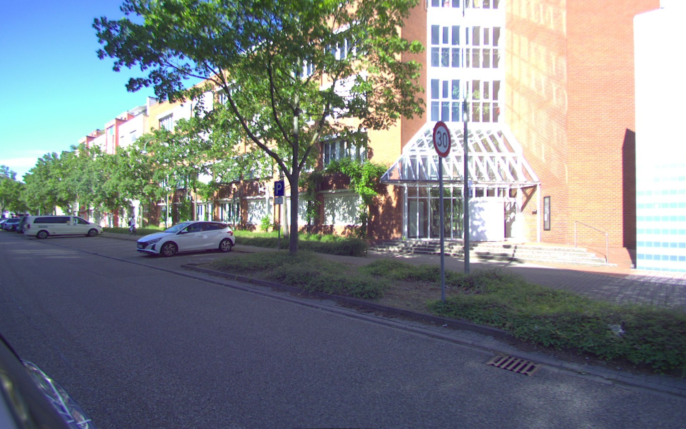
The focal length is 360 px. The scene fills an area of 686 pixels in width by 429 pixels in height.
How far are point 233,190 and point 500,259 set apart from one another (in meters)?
22.1

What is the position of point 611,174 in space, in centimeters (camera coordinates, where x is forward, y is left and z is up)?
(1653, -1271, 172)

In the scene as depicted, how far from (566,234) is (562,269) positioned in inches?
254

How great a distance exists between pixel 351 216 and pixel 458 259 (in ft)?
29.4

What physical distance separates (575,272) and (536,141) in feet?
35.1

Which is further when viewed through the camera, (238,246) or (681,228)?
(238,246)

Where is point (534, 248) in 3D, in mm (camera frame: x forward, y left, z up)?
(14786, -8153, -1439)

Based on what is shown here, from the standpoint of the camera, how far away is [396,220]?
20019 mm

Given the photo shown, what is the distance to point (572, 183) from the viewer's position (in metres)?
16.4

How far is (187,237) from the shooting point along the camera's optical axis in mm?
15104

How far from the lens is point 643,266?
11.8 m

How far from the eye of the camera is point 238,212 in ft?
106

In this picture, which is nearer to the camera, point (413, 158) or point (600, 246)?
point (600, 246)

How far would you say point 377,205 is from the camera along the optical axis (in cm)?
2093

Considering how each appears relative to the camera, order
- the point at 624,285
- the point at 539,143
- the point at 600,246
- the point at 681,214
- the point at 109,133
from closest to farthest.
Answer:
the point at 624,285
the point at 681,214
the point at 600,246
the point at 539,143
the point at 109,133

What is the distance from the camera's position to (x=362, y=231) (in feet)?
66.8

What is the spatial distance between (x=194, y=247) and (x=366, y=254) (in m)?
7.53

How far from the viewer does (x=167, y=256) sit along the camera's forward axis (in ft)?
47.6

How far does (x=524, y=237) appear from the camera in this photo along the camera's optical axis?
2000 centimetres

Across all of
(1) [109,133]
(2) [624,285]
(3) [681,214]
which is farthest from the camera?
(1) [109,133]

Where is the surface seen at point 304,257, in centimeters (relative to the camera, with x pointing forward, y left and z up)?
(1074, 99, -129)

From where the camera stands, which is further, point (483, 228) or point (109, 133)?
point (109, 133)

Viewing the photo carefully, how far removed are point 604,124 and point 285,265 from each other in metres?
16.6
